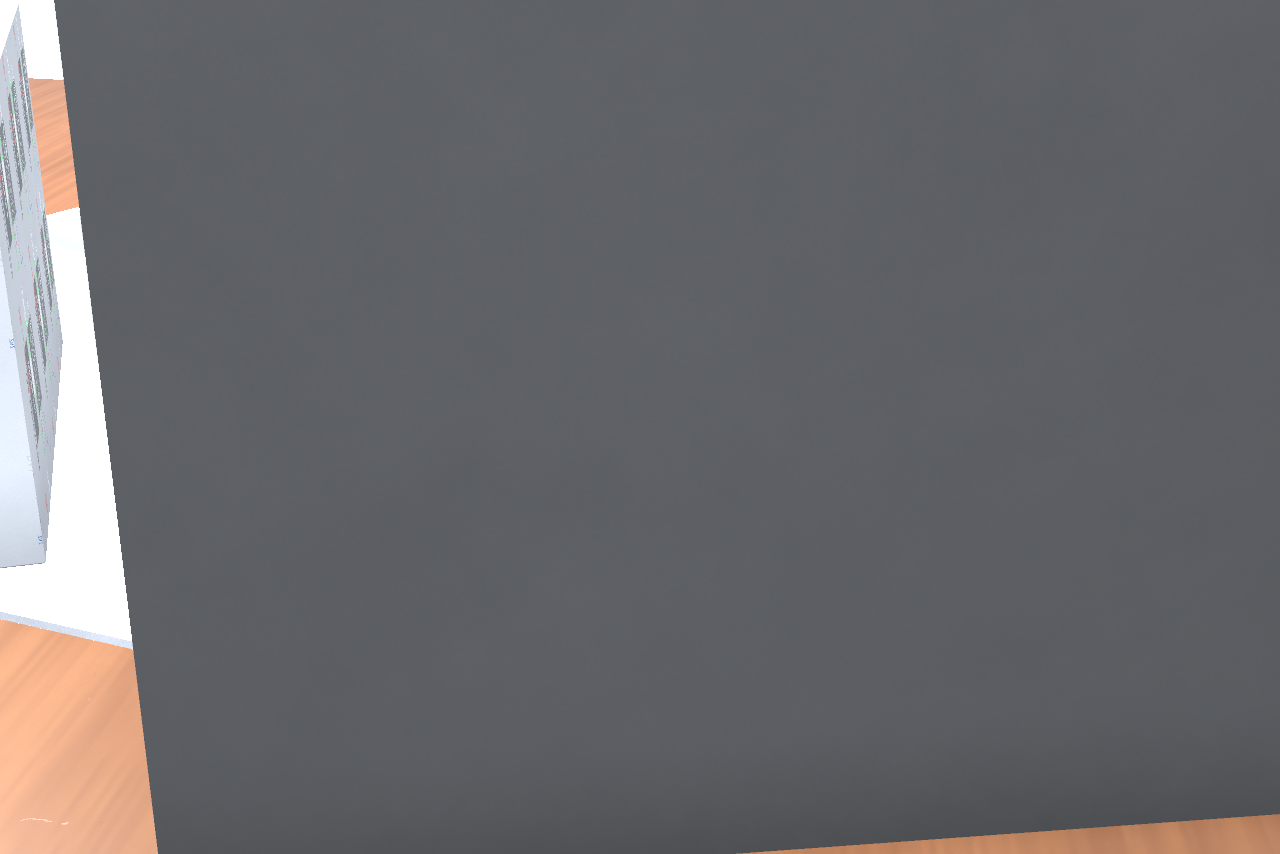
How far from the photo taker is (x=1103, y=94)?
0.330 metres

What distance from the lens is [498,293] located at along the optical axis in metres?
0.329

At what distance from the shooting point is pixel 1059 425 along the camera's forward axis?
0.361 m

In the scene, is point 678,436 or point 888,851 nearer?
point 678,436

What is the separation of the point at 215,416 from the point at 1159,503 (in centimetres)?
22.0

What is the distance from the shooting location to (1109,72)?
32.9 cm

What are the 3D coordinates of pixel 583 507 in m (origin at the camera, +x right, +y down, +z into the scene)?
(-0.013, 0.018, 0.352)

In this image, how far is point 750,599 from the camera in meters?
0.369

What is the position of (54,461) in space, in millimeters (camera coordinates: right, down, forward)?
(-226, 13, 601)

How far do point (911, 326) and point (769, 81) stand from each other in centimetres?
6.5

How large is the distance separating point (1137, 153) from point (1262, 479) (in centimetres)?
9.2

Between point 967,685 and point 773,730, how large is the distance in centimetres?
5.0

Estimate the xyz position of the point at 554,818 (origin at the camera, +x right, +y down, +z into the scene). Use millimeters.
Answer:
(-21, 97, 386)

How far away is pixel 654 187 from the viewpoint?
32.5 cm

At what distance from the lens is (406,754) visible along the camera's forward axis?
372 millimetres

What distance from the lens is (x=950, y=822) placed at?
40.5 cm

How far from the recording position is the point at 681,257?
0.332 meters

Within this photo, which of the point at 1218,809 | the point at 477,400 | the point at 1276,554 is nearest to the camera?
the point at 477,400

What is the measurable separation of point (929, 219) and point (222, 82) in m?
0.149

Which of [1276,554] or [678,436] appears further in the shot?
[1276,554]

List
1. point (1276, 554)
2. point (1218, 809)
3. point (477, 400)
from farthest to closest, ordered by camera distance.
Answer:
point (1218, 809) > point (1276, 554) > point (477, 400)

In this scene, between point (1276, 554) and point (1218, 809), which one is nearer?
point (1276, 554)

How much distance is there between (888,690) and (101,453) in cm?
35.7
